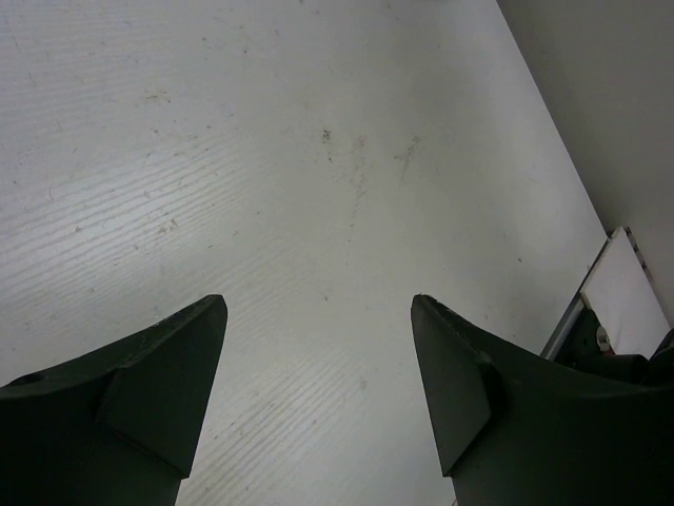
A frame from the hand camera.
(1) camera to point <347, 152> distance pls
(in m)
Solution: roughly 0.303m
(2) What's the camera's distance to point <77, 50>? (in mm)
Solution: roughly 207mm
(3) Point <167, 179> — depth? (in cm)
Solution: roughly 22.0cm
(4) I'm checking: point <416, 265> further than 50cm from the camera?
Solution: no
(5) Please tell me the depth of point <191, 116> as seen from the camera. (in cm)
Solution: roughly 23.6cm
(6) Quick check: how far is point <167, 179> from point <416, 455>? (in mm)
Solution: roughly 239mm
